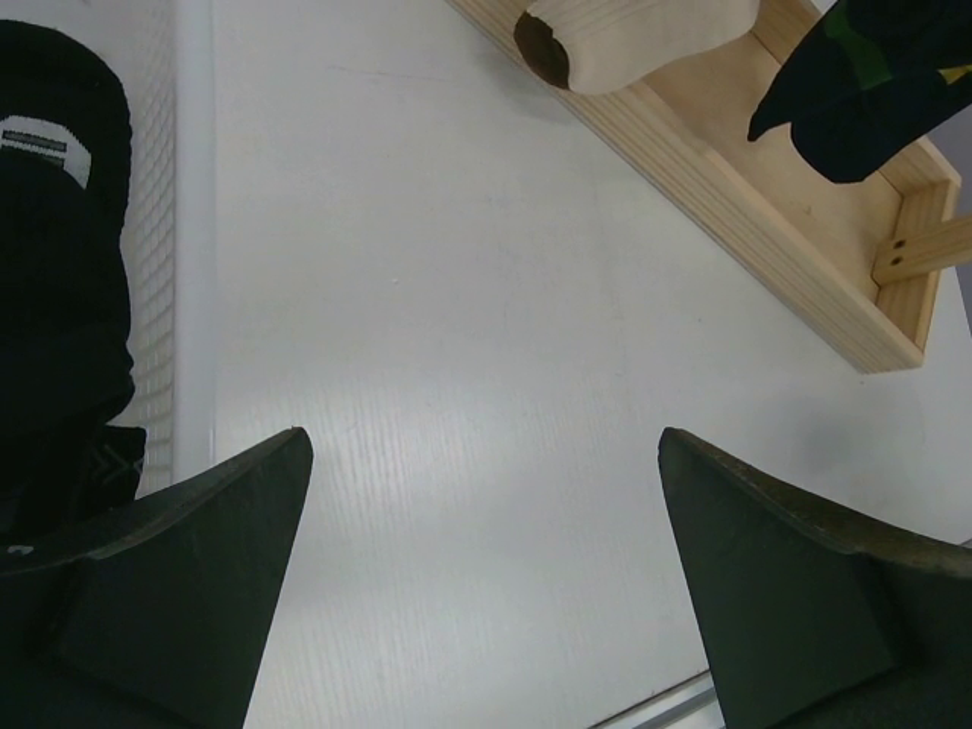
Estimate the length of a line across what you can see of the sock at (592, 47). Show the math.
Real size ~ 12.7 cm
Edges: (518, 47), (717, 47)
Size in the image = 717 - 518 = 199 px
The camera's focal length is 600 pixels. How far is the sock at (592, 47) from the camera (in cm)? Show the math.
Depth = focal length * real size / size in the image = 600 * 12.7 / 199 = 38.3 cm
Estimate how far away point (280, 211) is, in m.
0.34
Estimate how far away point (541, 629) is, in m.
0.38
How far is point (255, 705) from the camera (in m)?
0.30
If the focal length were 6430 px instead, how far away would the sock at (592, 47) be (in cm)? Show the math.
Depth = focal length * real size / size in the image = 6430 * 12.7 / 199 = 410.4 cm
